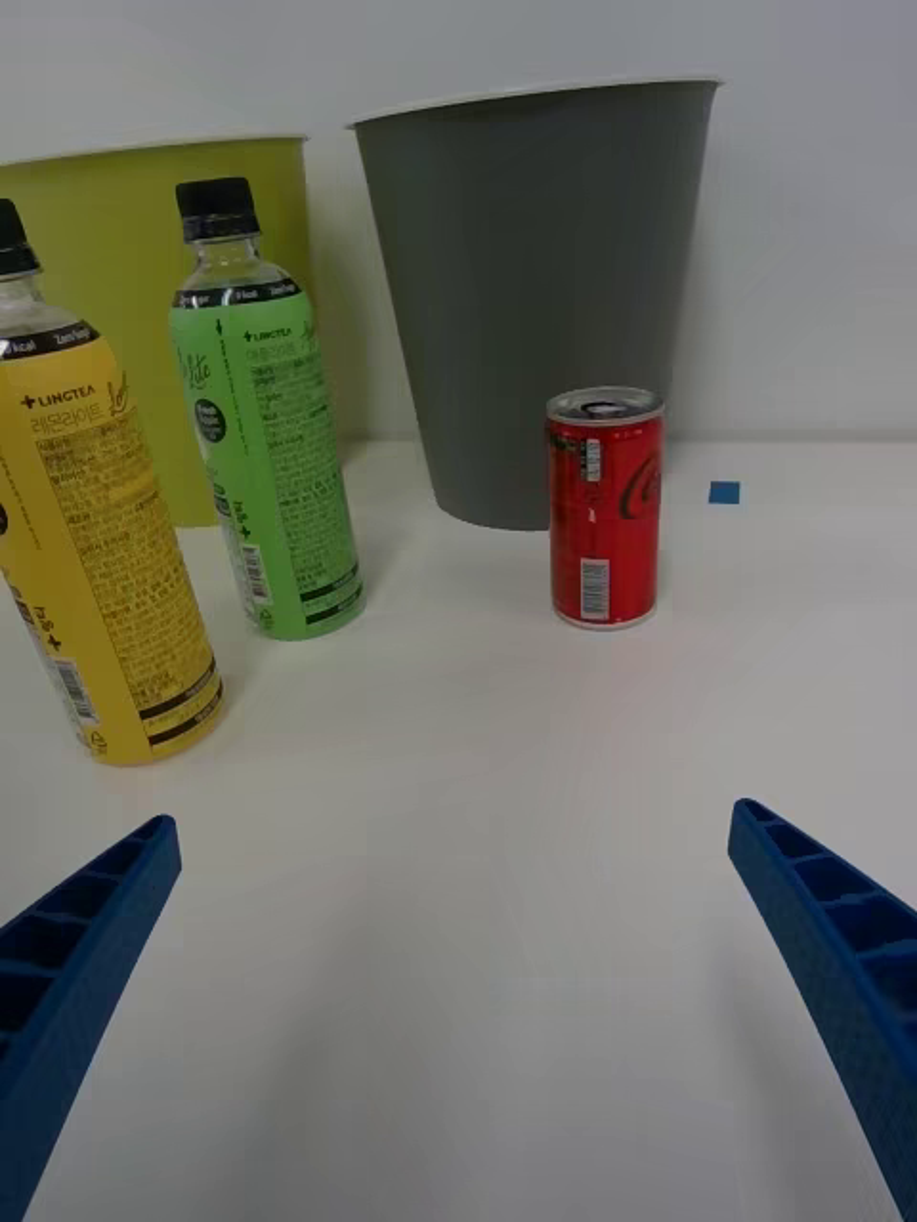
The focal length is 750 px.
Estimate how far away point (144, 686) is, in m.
0.291
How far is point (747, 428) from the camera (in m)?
0.565
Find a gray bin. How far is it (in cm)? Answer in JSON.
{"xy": [507, 256], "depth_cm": 37.9}
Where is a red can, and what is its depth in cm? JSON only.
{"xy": [606, 461], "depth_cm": 31.8}
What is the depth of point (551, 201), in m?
0.361
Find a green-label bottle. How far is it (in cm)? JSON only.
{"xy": [249, 358], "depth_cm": 31.0}
